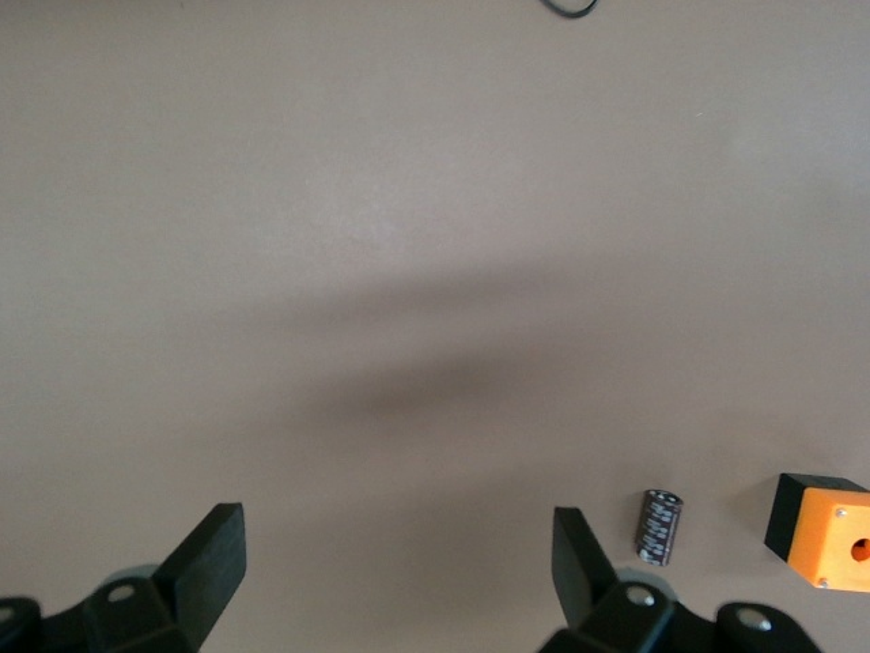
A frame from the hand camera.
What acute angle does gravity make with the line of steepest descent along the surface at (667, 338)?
90°
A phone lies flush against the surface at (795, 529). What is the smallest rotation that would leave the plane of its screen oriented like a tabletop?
90°
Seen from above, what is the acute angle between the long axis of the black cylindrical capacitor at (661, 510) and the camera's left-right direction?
81°
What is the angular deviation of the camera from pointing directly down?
9°
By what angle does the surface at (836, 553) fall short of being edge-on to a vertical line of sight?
89°
